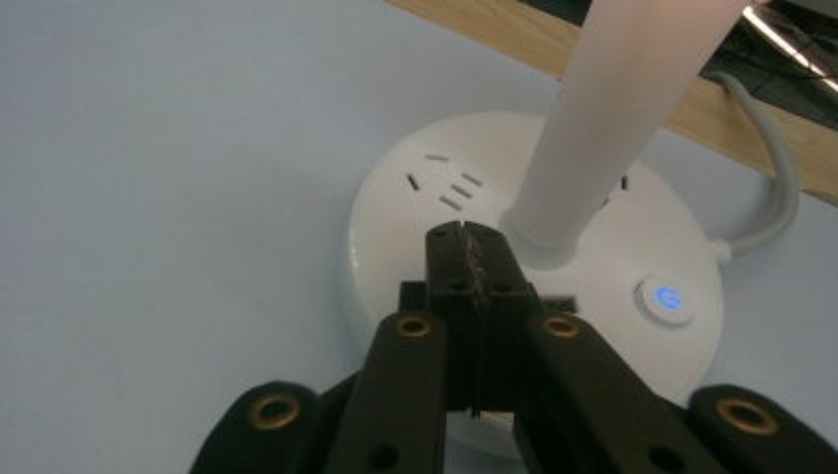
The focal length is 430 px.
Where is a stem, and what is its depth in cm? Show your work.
Location: (611, 119)
Endpoints: (565, 71), (652, 133)
Size in pixels = √((652 - 565)² + (133 - 71)²) = 107 px
Real size ≈ 2.1 cm
Depth = focal length × real size / size in pixels = 430 × 2.1 / 107 = 8.4 cm
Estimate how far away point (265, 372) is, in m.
0.13
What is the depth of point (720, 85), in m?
0.28
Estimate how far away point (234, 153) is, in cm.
17.8
